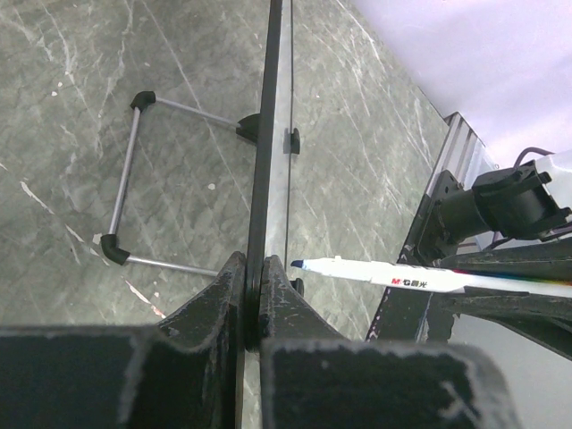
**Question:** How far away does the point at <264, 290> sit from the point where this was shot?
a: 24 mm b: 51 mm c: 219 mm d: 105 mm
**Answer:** d: 105 mm

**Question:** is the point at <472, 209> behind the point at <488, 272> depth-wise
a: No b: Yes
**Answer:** b: Yes

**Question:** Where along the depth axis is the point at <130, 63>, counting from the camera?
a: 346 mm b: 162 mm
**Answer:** a: 346 mm

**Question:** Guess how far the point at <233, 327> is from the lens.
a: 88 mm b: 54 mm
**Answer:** a: 88 mm

